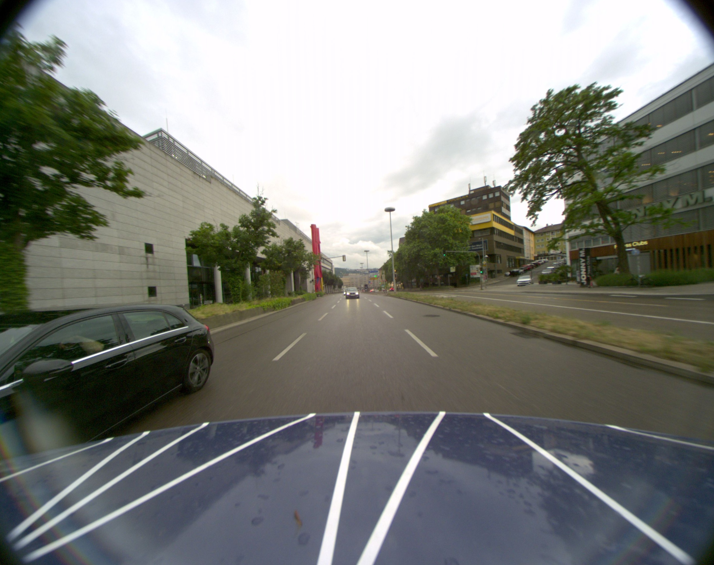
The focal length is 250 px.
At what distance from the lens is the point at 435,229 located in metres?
54.0

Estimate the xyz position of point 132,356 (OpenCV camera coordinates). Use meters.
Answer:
(-2.53, 0.83, 2.85)

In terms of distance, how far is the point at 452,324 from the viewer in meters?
9.41

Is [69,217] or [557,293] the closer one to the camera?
[69,217]

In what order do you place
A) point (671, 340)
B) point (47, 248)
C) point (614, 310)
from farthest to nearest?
point (47, 248) → point (614, 310) → point (671, 340)

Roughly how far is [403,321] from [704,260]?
2856cm

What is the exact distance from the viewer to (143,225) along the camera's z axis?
57.4 feet

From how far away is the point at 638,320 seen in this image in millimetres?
8505

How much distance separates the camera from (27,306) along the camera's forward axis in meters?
7.12

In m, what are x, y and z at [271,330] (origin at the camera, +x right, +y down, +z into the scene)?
(-3.29, 1.85, 9.74)

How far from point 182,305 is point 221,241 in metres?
6.99

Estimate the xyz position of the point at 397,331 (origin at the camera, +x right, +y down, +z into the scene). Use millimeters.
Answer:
(1399, 1660, 8592)

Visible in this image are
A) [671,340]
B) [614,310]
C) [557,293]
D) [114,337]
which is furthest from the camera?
[557,293]

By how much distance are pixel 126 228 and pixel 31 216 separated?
10.8 metres

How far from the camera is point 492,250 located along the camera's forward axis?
62931 mm

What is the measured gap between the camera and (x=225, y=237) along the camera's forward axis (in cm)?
1771

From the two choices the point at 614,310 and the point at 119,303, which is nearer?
the point at 614,310

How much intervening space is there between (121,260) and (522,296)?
93.5 ft

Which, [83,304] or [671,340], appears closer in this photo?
[671,340]

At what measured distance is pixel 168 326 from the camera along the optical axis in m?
3.64

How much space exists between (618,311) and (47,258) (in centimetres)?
2565

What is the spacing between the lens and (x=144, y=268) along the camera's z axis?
17.3 m

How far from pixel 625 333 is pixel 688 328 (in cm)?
304
